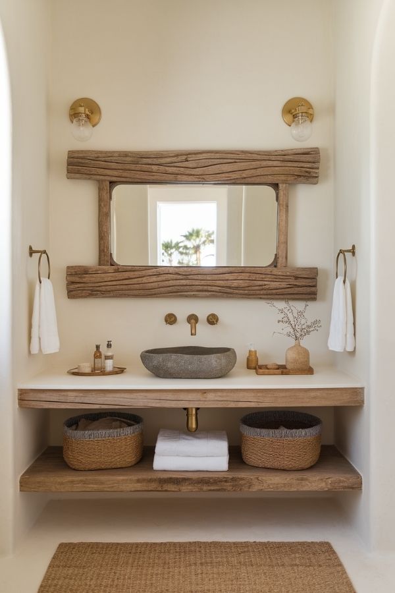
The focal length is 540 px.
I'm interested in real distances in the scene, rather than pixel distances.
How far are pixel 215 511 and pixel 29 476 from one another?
95cm

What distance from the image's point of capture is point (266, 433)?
2.49 metres

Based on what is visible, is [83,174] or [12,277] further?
[83,174]

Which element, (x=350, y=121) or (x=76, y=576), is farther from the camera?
(x=350, y=121)

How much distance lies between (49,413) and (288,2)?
255 cm

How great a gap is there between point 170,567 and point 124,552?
0.24 meters

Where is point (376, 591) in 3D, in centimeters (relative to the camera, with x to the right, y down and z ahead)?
(68, 112, 204)

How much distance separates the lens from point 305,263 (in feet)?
9.56

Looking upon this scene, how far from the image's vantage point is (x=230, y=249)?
2.86 metres

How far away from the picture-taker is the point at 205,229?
113 inches

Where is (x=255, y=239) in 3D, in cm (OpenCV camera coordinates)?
(31, -31, 288)

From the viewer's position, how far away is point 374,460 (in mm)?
2338

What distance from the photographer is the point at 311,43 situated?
113 inches

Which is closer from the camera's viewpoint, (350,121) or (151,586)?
(151,586)

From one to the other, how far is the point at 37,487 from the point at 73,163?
5.28 feet

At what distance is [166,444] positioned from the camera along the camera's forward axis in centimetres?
249

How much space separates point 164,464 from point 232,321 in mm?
850

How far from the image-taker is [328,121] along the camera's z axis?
289cm

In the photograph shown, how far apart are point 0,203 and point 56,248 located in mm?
660

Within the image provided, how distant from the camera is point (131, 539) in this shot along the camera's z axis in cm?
244

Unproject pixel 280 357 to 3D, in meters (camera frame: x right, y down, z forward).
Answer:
(0.45, 0.33, 2.92)
